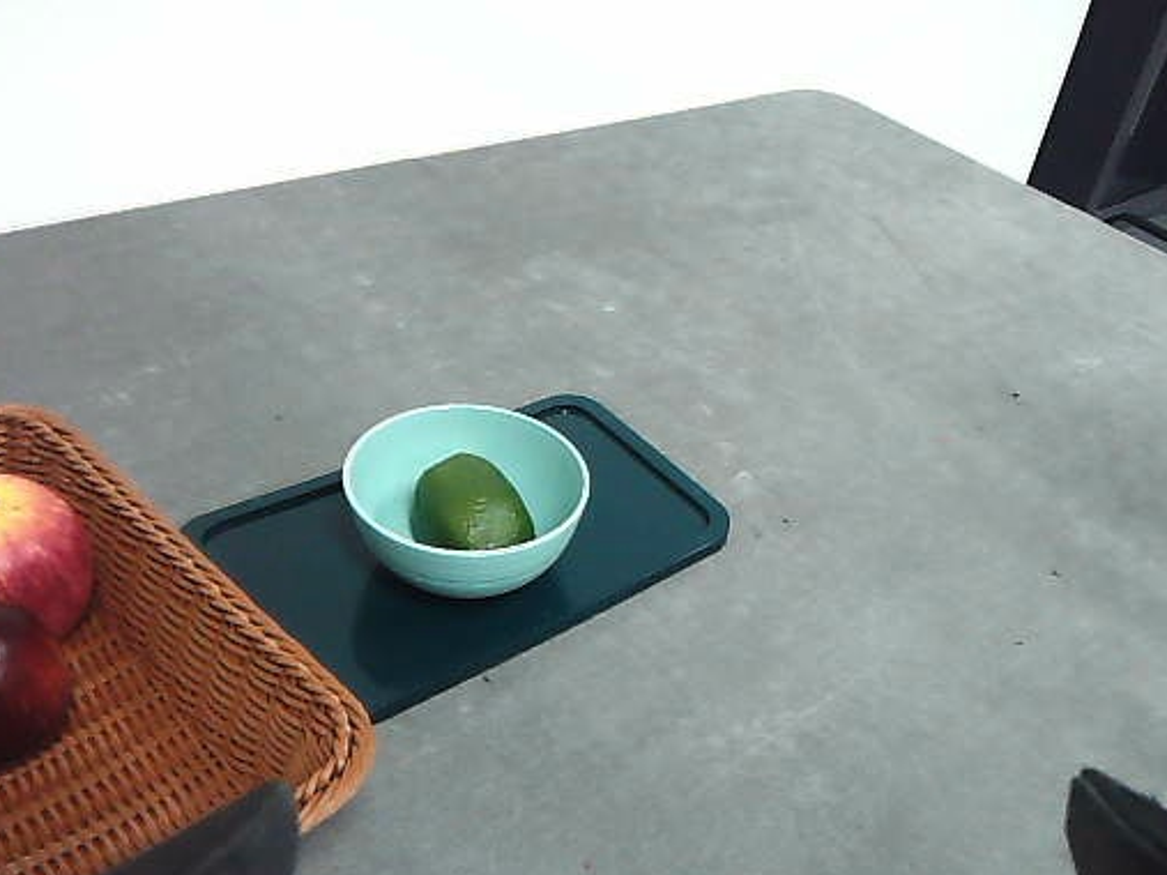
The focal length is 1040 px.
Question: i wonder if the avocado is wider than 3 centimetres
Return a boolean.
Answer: True

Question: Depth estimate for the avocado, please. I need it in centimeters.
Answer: It's 53.4 centimetres away.

